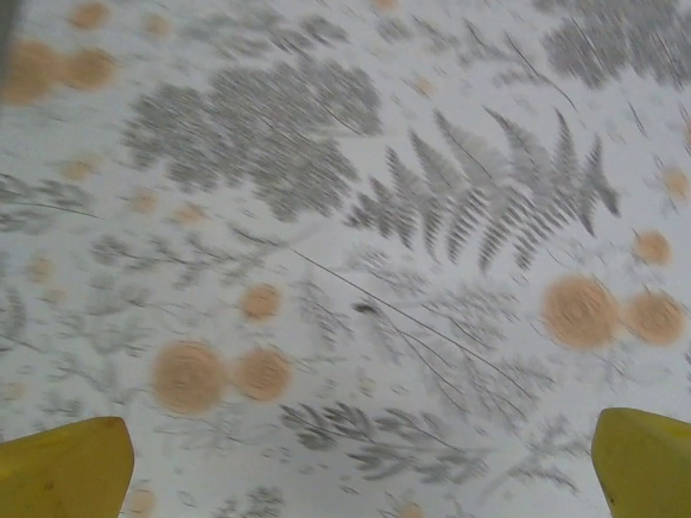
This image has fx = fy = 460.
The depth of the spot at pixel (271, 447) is 240 millimeters.
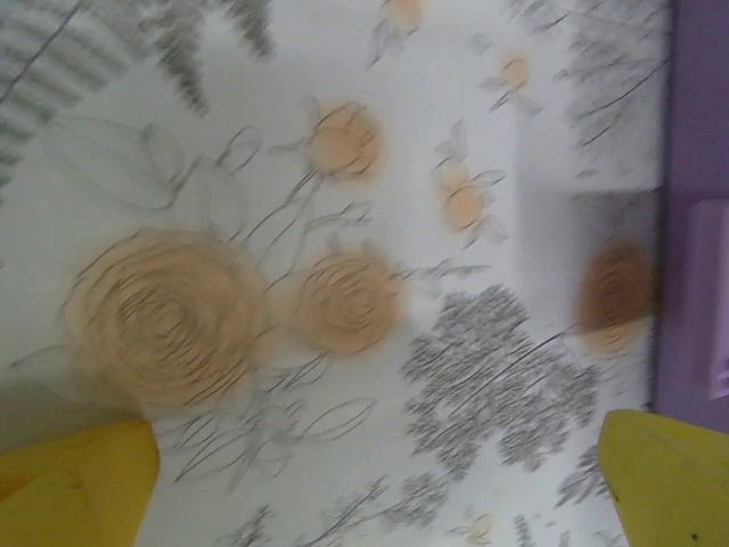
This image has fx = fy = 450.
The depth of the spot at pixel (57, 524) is 67 millimeters.
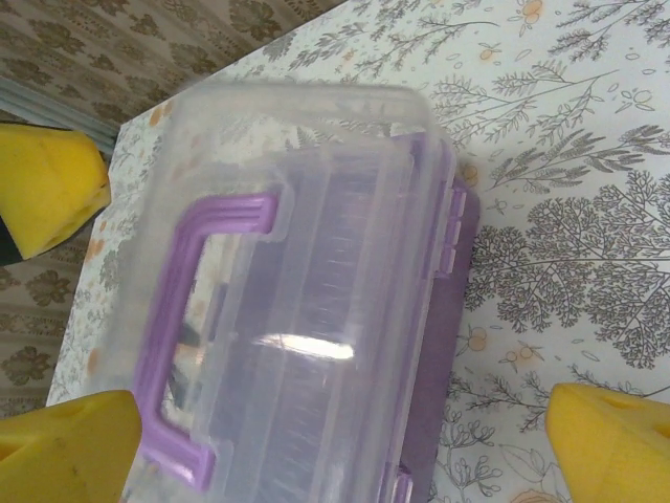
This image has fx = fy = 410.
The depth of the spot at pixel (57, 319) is 771 millimeters.
